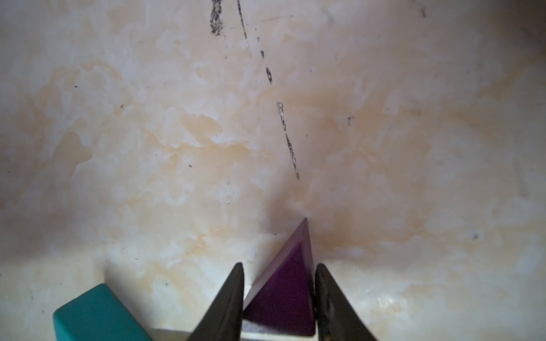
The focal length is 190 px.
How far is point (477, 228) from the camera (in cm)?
9.2
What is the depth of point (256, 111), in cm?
11.3
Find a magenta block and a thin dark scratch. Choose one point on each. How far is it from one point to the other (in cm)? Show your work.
Magenta block: pixel (277, 306), depth ≈ 8.1 cm
Thin dark scratch: pixel (279, 104), depth ≈ 10.9 cm
Difference across the image ≈ 8.8 cm
Depth difference = 10.9 - 8.1 = 2.8 cm
Straight-line distance = √(difference across the image² + depth difference²) = √(8.8² + 2.8²) = 9.2 cm
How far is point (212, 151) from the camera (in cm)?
12.0
